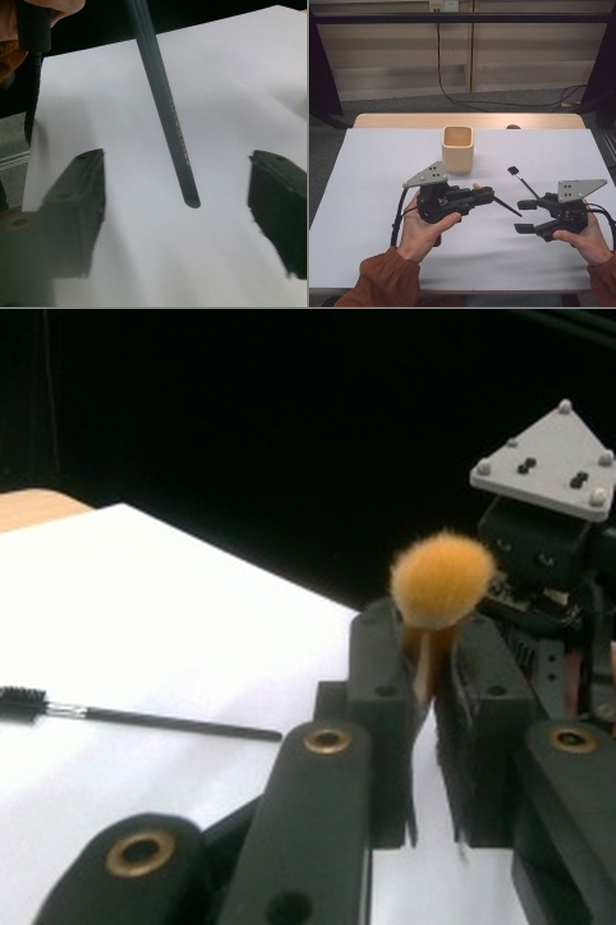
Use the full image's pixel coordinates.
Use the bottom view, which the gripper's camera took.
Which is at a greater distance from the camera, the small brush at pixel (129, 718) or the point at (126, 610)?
The point at (126, 610) is the farther one.
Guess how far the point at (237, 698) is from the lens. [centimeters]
Roughly 38.1 cm.
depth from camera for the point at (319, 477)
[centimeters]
Maybe 112.3 cm.
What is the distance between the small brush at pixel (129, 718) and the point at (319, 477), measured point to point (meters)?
Approximately 0.870 m.
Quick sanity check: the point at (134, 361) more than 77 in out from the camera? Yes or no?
No
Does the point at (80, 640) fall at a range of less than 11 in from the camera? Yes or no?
No
